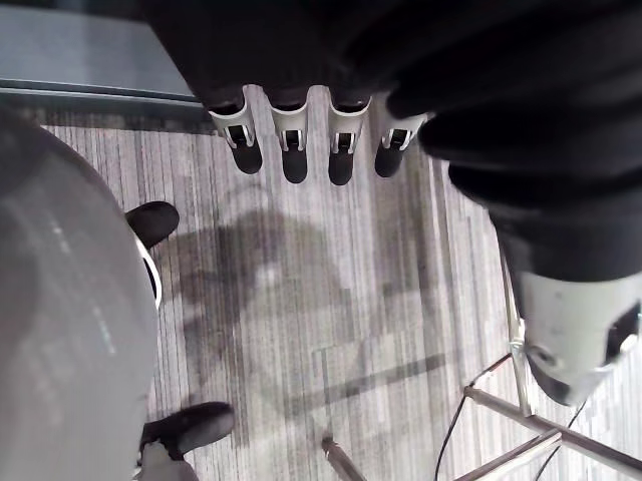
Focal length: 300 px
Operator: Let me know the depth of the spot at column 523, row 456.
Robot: Around 540 millimetres.
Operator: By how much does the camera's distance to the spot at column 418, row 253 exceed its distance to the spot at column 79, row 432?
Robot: Around 659 millimetres.
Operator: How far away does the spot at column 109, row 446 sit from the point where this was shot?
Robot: Around 110 millimetres.
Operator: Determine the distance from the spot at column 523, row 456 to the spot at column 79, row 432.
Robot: Around 679 millimetres.
